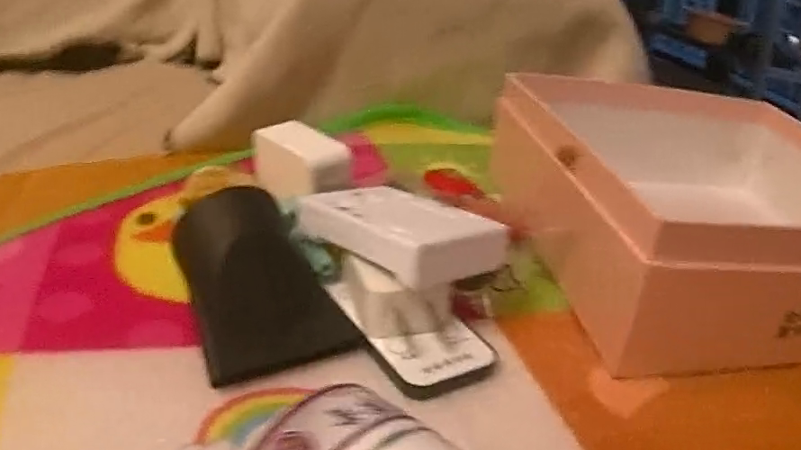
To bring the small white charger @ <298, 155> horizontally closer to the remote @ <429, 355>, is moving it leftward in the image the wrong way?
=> yes
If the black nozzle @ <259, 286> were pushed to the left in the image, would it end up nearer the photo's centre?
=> no
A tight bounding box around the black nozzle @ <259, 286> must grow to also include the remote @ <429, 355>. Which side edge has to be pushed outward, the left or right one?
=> right
